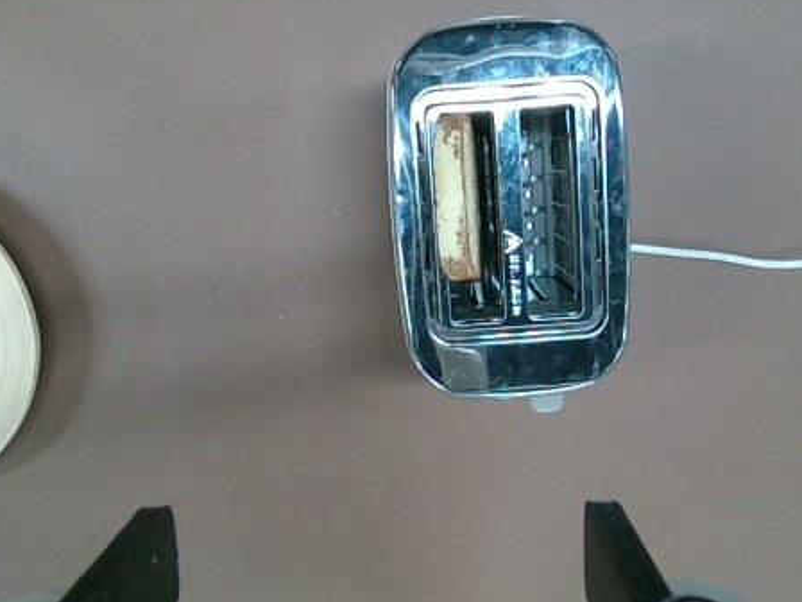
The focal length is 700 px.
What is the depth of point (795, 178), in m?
0.63
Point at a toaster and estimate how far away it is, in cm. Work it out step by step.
Location: (503, 108)
Endpoints: (503, 18), (515, 396)
Size in the image = √((515 − 503)² + (396 − 18)²) = 378 px
Physical size ≈ 24.8 cm
Distance from the camera = focal length × physical size / size in the image = 700 × 24.8 / 378 = 45.9 cm
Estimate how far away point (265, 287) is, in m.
0.65
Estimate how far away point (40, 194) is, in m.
0.64
